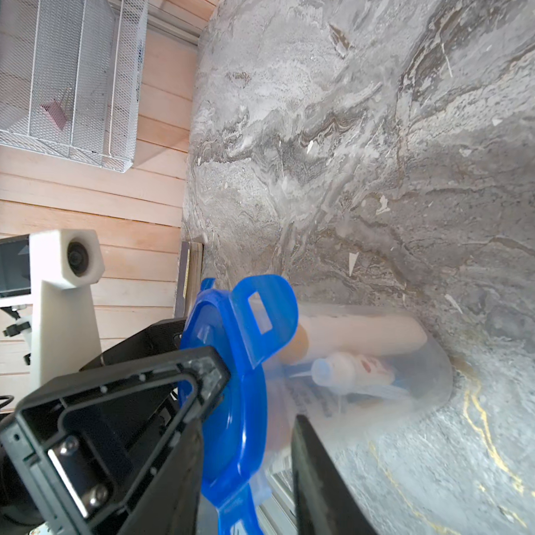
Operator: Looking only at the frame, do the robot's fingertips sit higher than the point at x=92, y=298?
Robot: no
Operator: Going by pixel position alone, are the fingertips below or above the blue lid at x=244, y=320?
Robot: below
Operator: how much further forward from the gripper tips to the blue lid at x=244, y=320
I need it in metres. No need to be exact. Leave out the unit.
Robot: 0.03
